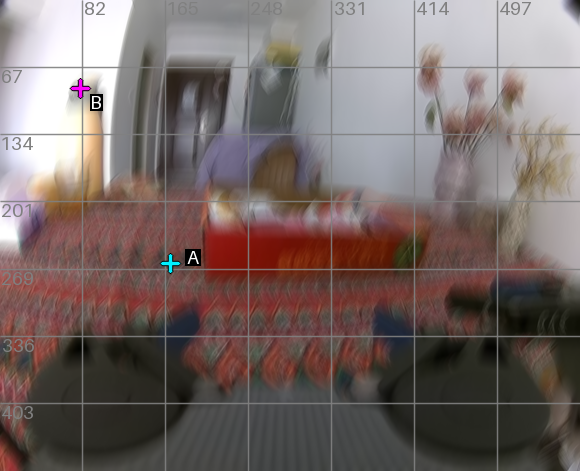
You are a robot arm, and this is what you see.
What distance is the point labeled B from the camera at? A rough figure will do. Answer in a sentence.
Seen from the camera, the point labeled B lies at a depth of 431 millimetres.
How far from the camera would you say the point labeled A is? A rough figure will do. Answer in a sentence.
The depth of the point labeled A is 339 millimetres.
